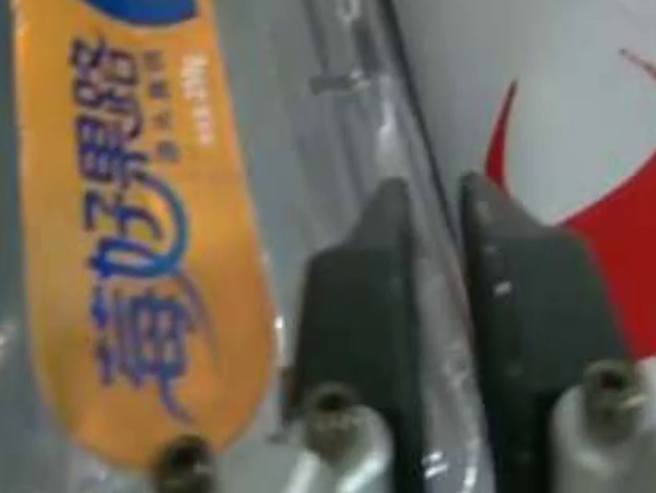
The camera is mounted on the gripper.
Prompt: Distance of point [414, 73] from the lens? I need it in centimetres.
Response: 39 centimeters

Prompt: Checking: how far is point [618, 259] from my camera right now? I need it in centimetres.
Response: 30 centimeters

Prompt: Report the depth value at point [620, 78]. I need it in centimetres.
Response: 31 centimeters

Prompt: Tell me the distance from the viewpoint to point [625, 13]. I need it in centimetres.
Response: 31 centimeters

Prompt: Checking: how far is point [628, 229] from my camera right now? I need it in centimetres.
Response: 30 centimeters

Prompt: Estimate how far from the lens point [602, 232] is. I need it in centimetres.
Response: 30 centimeters

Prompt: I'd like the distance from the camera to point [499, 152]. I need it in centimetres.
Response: 34 centimeters

